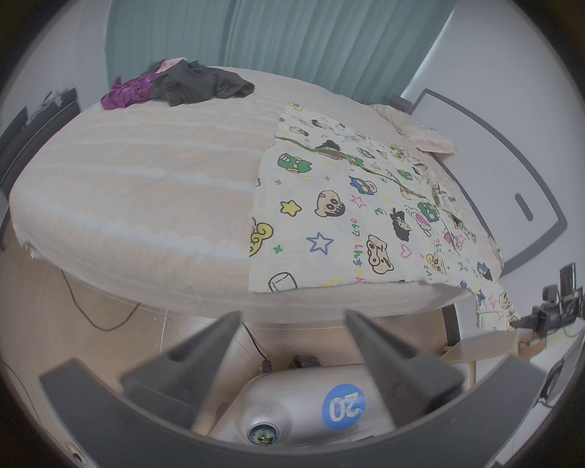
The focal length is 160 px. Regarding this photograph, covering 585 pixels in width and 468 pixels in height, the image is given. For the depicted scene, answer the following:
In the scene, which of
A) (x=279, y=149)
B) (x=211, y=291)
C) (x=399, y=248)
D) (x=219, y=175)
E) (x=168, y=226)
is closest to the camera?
(x=168, y=226)

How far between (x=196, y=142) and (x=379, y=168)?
357 mm

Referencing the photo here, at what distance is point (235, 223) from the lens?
5.77 inches

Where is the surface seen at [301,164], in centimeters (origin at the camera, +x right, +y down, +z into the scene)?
(1.3, -9.6, 20.7)

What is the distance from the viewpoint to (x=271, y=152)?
8.25 inches

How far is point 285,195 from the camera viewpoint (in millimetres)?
179

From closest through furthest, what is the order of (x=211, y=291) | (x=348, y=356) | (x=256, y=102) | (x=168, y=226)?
1. (x=168, y=226)
2. (x=211, y=291)
3. (x=256, y=102)
4. (x=348, y=356)

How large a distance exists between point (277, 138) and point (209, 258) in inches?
8.95

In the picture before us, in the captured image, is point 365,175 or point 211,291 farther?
point 365,175

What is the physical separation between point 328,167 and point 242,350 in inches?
21.19

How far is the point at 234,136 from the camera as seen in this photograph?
229mm

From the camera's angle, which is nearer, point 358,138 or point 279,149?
point 279,149

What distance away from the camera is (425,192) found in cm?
34.2

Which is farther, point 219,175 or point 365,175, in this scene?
point 365,175

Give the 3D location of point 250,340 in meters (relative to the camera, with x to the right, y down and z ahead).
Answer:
(-0.130, 0.338, 0.434)

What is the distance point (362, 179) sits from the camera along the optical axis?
239mm

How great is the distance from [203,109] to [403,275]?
49.3 centimetres

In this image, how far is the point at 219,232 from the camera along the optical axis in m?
0.139

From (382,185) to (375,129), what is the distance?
53.7 cm

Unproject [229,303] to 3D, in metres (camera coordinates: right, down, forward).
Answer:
(-0.073, 0.082, 0.169)

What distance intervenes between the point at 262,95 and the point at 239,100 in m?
0.132

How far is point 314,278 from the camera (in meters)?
0.155

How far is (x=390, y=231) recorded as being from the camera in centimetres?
20.2
